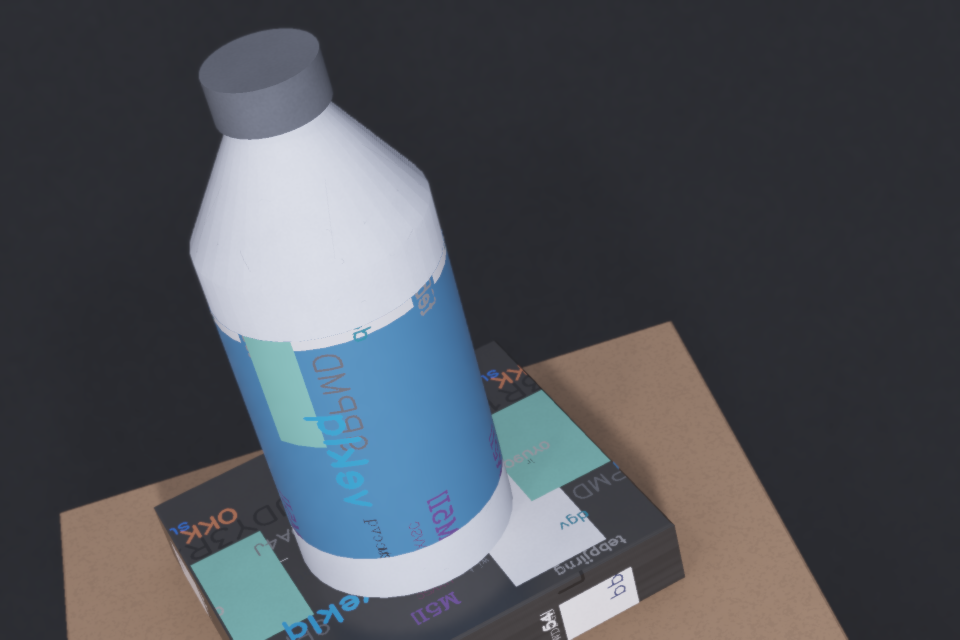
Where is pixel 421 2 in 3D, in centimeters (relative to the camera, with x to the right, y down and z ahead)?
(-3.8, -20.9, 121.9)

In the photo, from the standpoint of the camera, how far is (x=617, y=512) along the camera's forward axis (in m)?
0.519

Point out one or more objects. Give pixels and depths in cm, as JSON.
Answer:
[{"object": "bottle", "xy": [344, 328], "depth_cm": 45.6}]

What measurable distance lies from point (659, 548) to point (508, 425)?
6.9 centimetres

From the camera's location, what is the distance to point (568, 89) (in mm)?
1089

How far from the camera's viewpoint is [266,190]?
447 millimetres

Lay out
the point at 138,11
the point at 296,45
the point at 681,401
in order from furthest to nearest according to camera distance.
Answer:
the point at 138,11 → the point at 681,401 → the point at 296,45

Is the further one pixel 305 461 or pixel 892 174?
pixel 892 174

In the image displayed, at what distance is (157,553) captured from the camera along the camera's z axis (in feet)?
1.904

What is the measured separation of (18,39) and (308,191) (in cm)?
92.0

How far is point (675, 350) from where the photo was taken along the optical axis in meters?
0.606

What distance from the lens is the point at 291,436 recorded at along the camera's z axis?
0.481 metres

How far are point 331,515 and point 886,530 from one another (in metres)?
0.332

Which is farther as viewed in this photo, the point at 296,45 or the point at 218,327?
the point at 218,327

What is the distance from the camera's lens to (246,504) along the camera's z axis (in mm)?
555

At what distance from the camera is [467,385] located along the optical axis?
0.493 metres

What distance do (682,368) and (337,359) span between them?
17.0 cm

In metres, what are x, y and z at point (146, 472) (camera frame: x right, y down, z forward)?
(-0.159, 0.073, 0.886)
